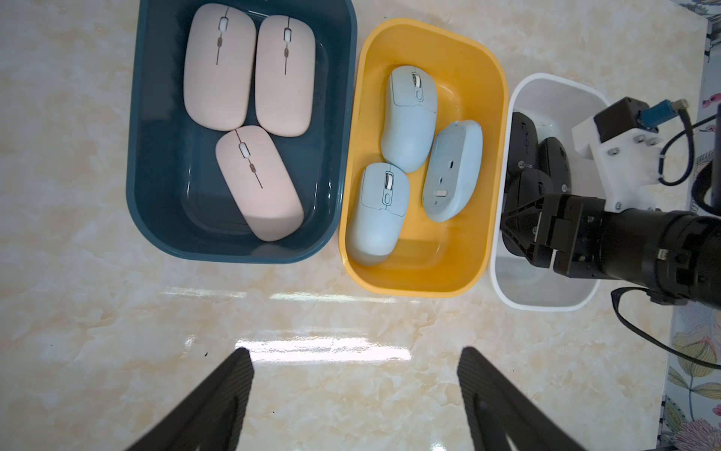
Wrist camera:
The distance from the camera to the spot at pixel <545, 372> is 375 mm.
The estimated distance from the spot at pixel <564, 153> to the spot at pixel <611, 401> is 393 mm.
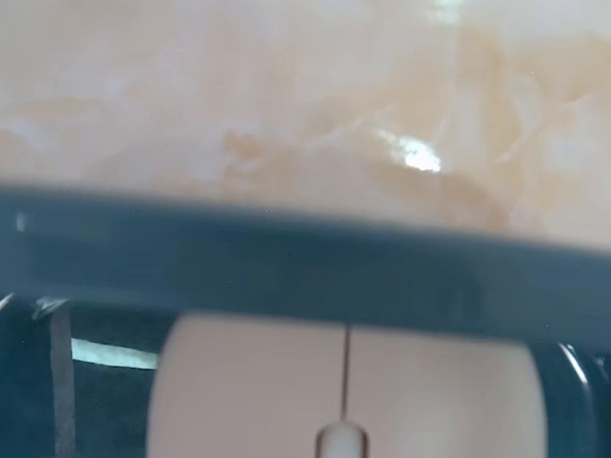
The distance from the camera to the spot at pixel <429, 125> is 91 mm.
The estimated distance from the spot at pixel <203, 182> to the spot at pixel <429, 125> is 41 mm.
